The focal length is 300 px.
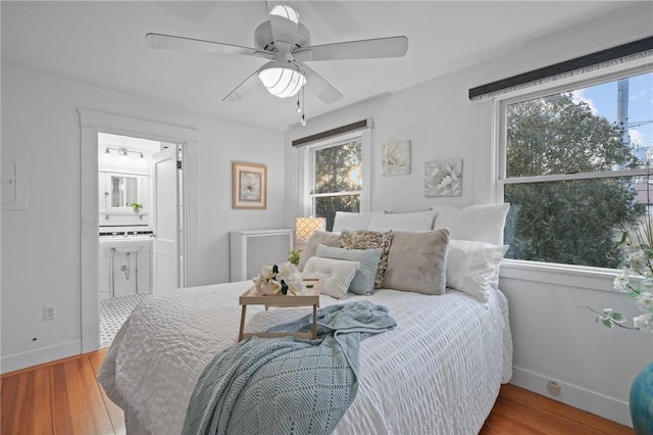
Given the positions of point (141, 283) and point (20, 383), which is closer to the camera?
point (20, 383)

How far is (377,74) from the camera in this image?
2564mm

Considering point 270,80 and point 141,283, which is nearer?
point 270,80

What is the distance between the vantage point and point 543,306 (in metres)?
2.04

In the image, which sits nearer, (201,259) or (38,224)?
(38,224)

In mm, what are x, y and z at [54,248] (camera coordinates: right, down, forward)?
(-2386, 273, 2664)

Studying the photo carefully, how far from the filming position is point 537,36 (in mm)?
2043

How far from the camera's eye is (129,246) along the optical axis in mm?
4559

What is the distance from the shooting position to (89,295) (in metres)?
2.82

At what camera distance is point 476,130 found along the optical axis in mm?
2387

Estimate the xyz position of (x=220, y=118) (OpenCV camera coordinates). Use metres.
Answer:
(-1.29, -1.21, 3.72)

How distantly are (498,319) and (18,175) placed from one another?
3.80m

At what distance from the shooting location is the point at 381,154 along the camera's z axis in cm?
308

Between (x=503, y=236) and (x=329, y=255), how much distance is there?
4.30ft

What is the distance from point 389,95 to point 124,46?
2206 millimetres

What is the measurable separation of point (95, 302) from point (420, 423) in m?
3.06

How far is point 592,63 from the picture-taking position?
1.85 m

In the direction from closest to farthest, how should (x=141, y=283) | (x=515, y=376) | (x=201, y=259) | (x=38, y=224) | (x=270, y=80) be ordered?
(x=270, y=80) → (x=515, y=376) → (x=38, y=224) → (x=201, y=259) → (x=141, y=283)

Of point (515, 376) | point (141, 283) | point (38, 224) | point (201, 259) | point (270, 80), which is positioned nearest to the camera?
point (270, 80)

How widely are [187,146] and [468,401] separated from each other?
11.3 feet

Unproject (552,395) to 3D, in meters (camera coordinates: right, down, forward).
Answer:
(1.49, 1.18, 2.01)

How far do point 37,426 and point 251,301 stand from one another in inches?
70.1

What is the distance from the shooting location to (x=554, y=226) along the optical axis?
2107mm
